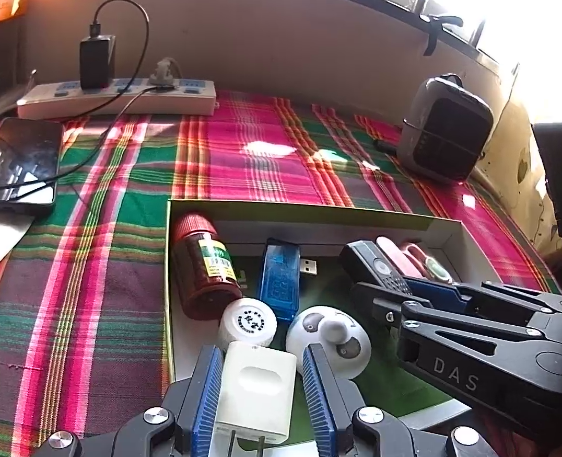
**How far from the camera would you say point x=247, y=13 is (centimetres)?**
42.2 centimetres

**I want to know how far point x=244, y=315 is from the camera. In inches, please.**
5.8 inches

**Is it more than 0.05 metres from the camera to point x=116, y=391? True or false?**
true

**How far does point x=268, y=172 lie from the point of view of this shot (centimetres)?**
29.2 centimetres

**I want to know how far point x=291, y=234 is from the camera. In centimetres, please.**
21.3 centimetres

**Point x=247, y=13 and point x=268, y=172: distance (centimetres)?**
31.7 centimetres

